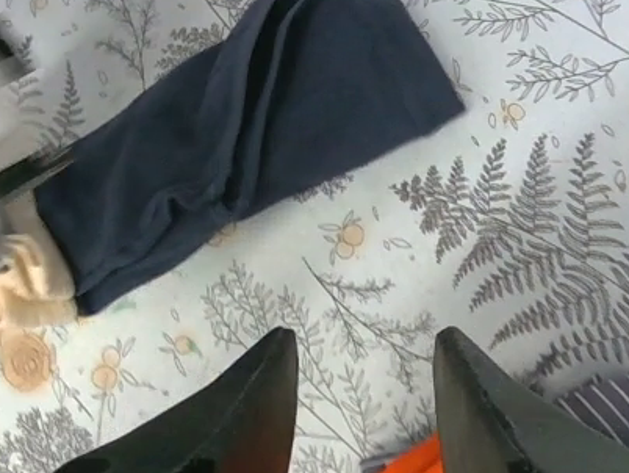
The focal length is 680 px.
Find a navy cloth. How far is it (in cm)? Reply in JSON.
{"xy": [321, 86], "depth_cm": 31.0}
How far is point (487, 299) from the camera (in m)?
0.293
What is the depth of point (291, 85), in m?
0.310
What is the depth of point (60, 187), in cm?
31.6
